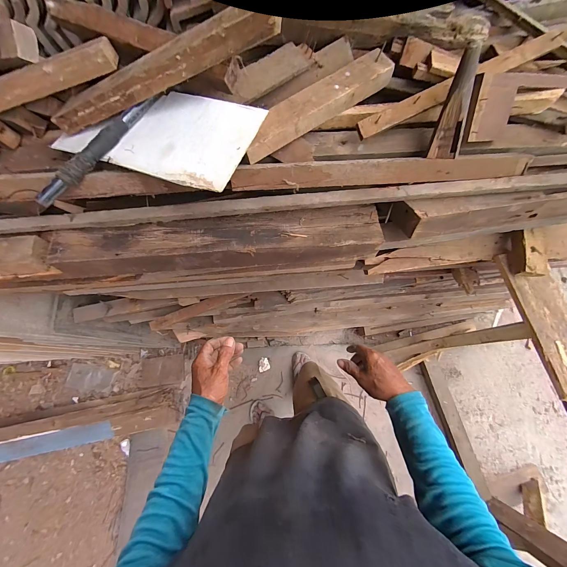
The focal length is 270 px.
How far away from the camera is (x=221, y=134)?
1.453 feet

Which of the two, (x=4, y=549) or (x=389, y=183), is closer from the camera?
(x=389, y=183)

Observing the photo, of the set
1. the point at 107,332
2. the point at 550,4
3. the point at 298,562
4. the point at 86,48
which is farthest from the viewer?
the point at 107,332

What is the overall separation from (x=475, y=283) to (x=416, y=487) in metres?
0.722

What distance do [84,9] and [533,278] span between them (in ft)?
3.976

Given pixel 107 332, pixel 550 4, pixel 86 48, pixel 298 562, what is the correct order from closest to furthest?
1. pixel 298 562
2. pixel 86 48
3. pixel 550 4
4. pixel 107 332

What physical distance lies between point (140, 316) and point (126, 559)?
758 millimetres

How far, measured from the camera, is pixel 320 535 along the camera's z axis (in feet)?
0.670

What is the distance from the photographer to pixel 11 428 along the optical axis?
1.178 meters

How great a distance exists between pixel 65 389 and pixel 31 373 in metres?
0.187

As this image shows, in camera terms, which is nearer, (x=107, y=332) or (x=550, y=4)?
(x=550, y=4)

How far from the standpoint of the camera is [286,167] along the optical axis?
1.644 feet

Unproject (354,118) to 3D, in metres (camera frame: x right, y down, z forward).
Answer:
(0.149, -0.344, 0.562)

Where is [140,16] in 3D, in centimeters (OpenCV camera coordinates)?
(-32.8, -61.2, 61.5)

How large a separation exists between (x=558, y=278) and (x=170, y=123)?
2262 millimetres

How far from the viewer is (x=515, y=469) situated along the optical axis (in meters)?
1.289

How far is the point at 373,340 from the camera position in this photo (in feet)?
4.559

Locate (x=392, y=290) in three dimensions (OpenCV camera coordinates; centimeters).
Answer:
(45.2, 3.0, 111.2)

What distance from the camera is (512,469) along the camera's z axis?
50.64 inches

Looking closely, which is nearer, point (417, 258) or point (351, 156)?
point (351, 156)

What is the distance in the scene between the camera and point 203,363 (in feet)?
1.526

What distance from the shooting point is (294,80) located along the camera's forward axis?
0.548 metres

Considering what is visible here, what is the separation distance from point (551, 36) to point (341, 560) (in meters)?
0.904
